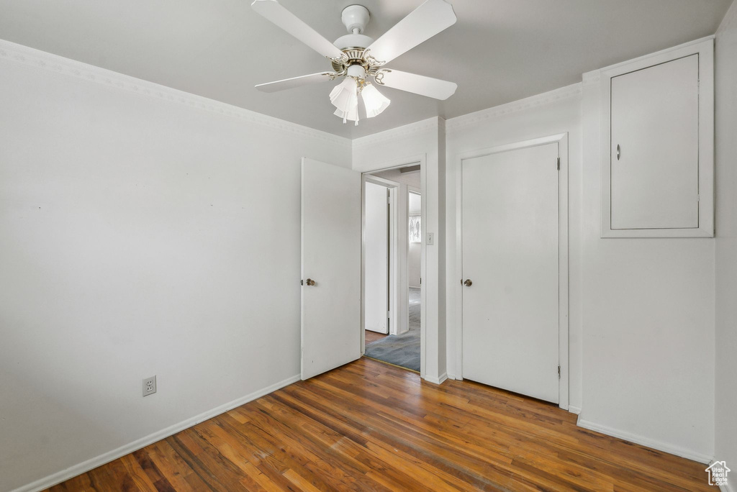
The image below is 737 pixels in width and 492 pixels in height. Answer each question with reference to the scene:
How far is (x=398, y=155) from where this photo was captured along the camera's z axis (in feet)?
10.7

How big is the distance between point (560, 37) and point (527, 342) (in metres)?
2.14

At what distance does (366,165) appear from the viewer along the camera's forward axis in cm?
357

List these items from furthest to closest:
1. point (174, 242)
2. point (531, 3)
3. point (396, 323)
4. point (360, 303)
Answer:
point (396, 323), point (360, 303), point (174, 242), point (531, 3)

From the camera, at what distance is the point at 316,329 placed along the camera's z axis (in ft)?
10.3

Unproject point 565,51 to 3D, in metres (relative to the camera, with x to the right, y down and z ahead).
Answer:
(1.18, -1.16, 1.96)

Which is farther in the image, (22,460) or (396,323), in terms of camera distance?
(396,323)

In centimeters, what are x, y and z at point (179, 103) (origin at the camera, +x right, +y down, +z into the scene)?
(-137, -103, 238)

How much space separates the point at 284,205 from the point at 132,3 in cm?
171

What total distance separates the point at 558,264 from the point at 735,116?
125cm

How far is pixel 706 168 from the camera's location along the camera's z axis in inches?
72.4

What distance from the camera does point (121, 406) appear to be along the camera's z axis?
6.86ft

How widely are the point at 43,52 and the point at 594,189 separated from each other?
3.49 metres

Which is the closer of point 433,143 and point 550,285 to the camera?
point 550,285

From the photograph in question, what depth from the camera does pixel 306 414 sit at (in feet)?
8.24

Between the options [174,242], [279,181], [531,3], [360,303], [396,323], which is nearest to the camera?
[531,3]

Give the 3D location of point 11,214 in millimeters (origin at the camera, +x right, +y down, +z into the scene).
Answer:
(-1928, -169, 1767)

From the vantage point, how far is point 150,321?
2225 mm

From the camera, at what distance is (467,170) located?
298 centimetres

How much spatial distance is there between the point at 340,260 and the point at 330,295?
0.37 meters

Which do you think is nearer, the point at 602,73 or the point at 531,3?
the point at 531,3

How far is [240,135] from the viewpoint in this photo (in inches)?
107

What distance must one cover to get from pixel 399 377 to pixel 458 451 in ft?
3.73
